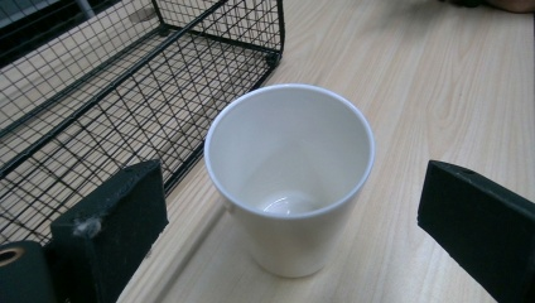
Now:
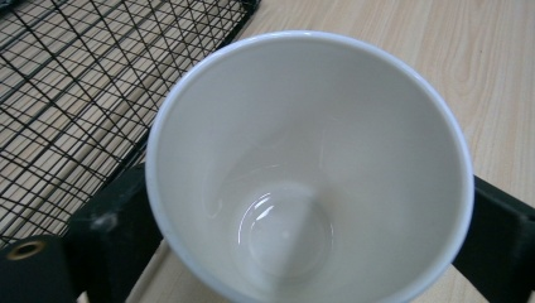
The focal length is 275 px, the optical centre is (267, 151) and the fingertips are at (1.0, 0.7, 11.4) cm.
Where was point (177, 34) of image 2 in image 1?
[217, 85]
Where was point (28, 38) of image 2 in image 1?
[128, 84]
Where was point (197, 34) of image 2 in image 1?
[231, 84]
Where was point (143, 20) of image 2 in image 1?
[197, 76]
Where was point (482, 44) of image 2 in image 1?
[462, 89]
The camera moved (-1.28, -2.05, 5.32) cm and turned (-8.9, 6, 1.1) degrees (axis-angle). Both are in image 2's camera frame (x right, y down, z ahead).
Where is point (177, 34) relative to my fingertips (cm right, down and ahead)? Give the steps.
Same point in image 1: (217, 85)
Lens distortion: small
With the camera's turn undone = (217, 85) rotated by (8.9, -6, -1.1) degrees = (181, 37)
Parallax in x = 181 - 177 = 4 px, too small to triangulate
Depth by eye ≈ 23.0 cm
Right of the camera = (x - centre x) × depth / focal length = (177 - 267) × 23.0 / 275 = -7.5 cm
Down from the camera = (y - centre y) × depth / focal length = (34 - 151) × 23.0 / 275 = -9.8 cm
Offset = (right, down, depth) - fingertips = (-7.5, -9.8, 23.0) - (1.0, 0.7, 11.4) = (-8.5, -10.5, 11.6) cm
Would closing now pinch that exact spot? no
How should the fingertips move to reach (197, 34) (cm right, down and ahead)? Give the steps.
Same point in image 1: (231, 84)
Lens distortion: small
With the camera's turn undone = (231, 84) rotated by (8.9, -6, -1.1) degrees = (197, 36)
Parallax in y = 36 - 34 = 2 px, too small to triangulate
Depth by eye ≈ 22.2 cm
Right of the camera = (x - centre x) × depth / focal length = (197 - 267) × 22.2 / 275 = -5.7 cm
Down from the camera = (y - centre y) × depth / focal length = (34 - 151) × 22.2 / 275 = -9.4 cm
Offset = (right, down, depth) - fingertips = (-5.7, -9.4, 22.2) - (1.0, 0.7, 11.4) = (-6.7, -10.1, 10.8) cm
Would closing now pinch that exact spot? no
